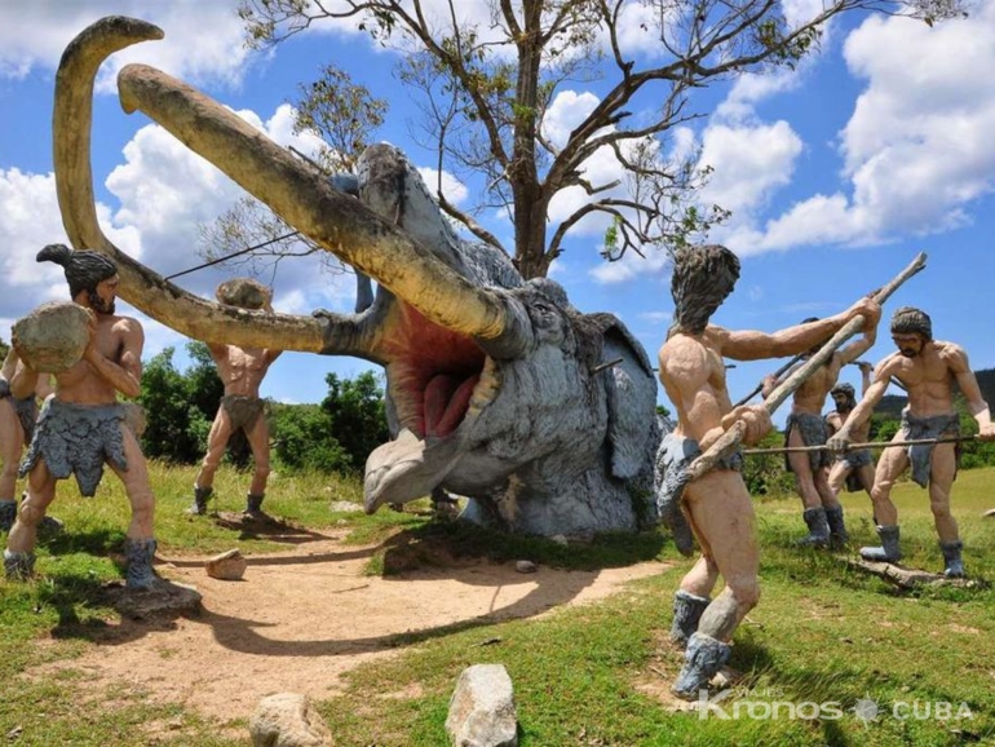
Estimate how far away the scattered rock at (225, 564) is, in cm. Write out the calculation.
Edge pixels: (204, 564), (246, 564)
Actual span ≈ 26.1 cm
Apparent span = 246 − 204 = 42 px
Focal length ≈ 860 px
Depth = focal length × actual span / apparent span = 860 × 26.1 / 42 = 534.4 cm
